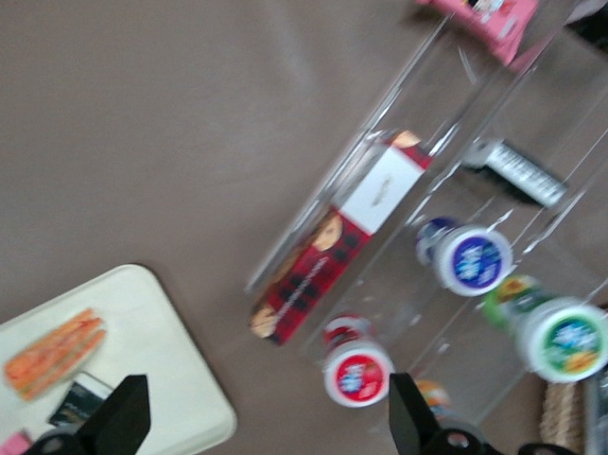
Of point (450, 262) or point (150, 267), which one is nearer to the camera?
point (450, 262)

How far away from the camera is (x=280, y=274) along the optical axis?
1.407 feet

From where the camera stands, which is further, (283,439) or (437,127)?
(283,439)

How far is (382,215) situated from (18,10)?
459 mm

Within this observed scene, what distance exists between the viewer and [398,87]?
470 millimetres

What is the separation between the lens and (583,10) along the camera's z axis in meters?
0.353

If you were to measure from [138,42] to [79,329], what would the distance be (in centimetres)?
34.6

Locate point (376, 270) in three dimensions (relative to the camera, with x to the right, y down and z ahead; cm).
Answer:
(8.8, 5.3, 50.0)

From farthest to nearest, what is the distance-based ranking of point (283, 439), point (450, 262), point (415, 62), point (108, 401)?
point (283, 439) > point (415, 62) > point (450, 262) > point (108, 401)

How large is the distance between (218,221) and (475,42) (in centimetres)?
35.9

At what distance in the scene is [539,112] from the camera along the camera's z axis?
477 millimetres

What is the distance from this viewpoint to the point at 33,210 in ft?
1.598

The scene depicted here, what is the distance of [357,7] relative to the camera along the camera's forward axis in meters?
0.457

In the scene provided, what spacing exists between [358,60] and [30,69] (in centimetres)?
37.4

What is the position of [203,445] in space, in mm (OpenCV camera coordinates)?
(-134, 292, 533)

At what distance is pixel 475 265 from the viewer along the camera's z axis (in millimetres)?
328

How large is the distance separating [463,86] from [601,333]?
1.003 feet

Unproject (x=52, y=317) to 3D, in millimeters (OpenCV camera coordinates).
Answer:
(-317, 114, 504)

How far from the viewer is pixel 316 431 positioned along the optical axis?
0.537m

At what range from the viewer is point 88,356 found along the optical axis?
1.686 ft

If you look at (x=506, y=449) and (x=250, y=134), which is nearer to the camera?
(x=250, y=134)

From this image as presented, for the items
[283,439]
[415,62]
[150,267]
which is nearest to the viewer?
[415,62]

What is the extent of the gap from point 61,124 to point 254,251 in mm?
270
